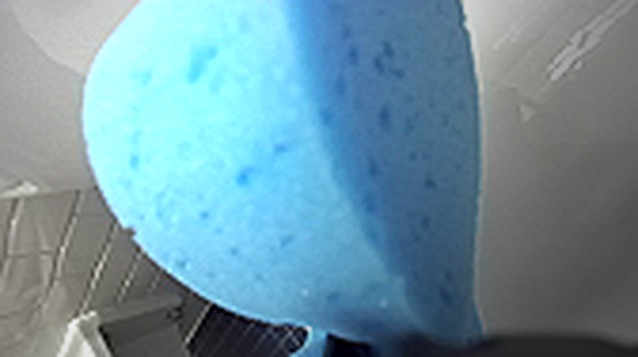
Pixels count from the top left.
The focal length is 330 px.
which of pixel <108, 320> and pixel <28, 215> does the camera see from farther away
Pixel <108, 320>
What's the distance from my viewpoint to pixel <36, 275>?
597 mm
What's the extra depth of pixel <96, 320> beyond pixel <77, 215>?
167 mm
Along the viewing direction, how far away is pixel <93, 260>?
665 mm
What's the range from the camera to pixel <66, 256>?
616 mm
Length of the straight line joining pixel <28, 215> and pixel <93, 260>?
176 mm
